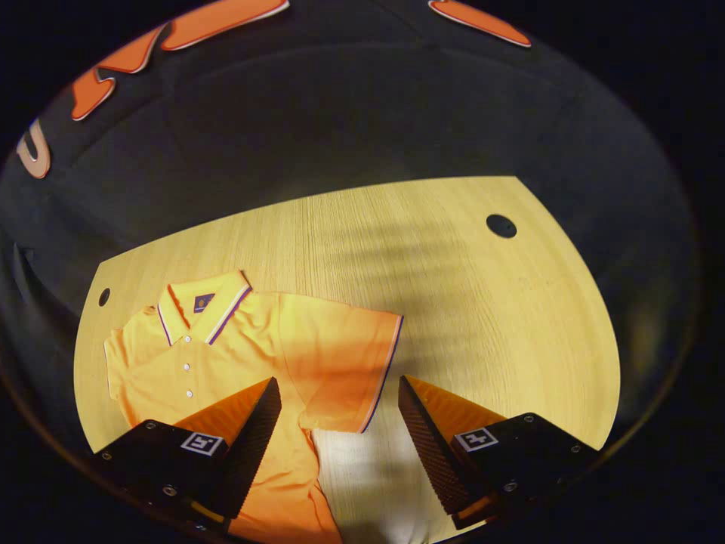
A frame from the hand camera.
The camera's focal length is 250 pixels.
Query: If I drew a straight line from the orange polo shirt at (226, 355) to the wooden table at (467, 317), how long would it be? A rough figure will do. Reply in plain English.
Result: The wooden table at (467, 317) lies at a distance from the orange polo shirt at (226, 355) of about 267 mm.
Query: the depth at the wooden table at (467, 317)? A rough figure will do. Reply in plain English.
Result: Along the camera's viewing axis, the wooden table at (467, 317) is 242 mm out.
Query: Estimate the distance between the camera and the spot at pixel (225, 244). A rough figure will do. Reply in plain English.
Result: Judging by eye, the spot at pixel (225, 244) is 338 mm from the camera.
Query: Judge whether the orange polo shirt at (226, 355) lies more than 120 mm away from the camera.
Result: yes
